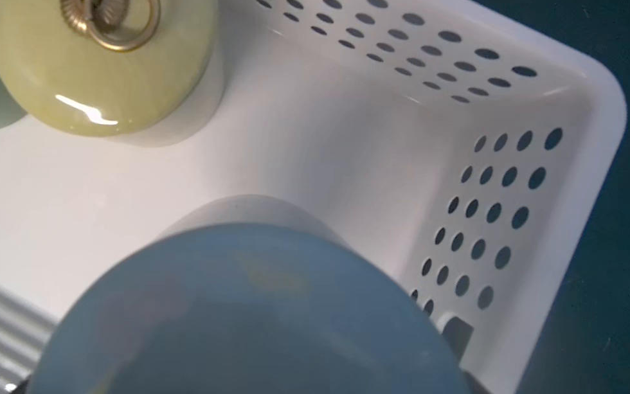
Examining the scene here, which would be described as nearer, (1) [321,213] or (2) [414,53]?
(2) [414,53]

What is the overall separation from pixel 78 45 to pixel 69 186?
10.7 cm

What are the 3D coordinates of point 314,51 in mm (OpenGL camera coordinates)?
(-2, 71, -225)

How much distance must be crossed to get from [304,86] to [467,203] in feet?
0.30

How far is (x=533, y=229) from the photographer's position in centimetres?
17.4

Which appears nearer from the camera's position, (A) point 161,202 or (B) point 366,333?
(B) point 366,333

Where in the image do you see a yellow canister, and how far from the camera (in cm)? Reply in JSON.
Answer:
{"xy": [100, 13], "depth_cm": 12.0}

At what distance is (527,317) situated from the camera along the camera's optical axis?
16.8 centimetres

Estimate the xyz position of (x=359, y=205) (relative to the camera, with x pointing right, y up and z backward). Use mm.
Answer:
(20, -3, -234)

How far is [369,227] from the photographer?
23.5 cm

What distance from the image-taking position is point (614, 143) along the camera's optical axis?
0.544 feet

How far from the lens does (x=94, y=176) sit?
0.685ft

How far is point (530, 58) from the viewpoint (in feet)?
0.54

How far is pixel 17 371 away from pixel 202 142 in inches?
5.80

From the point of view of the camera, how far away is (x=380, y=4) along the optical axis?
6.51 inches

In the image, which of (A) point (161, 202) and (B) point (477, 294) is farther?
(A) point (161, 202)

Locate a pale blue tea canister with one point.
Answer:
[252,330]

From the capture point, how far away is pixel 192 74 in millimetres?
133

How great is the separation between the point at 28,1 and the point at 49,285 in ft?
0.47
